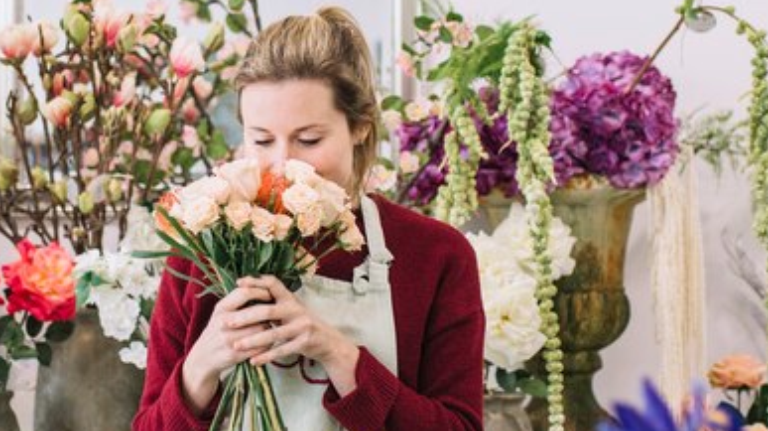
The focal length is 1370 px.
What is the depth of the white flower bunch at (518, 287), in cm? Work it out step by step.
Edge pixels: (515, 202), (537, 354)
Real span ≈ 25.8 cm
Span in pixels = √((537 − 515)² + (354 − 202)²) = 154 px
Distance = focal length × real span ÷ span in pixels = 1370 × 25.8 ÷ 154 = 229.5 cm
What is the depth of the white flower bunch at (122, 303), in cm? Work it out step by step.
Edge pixels: (126, 250), (126, 363)
Real span ≈ 19.0 cm
Span in pixels = 363 − 250 = 113 px
Distance = focal length × real span ÷ span in pixels = 1370 × 19.0 ÷ 113 = 230.4 cm
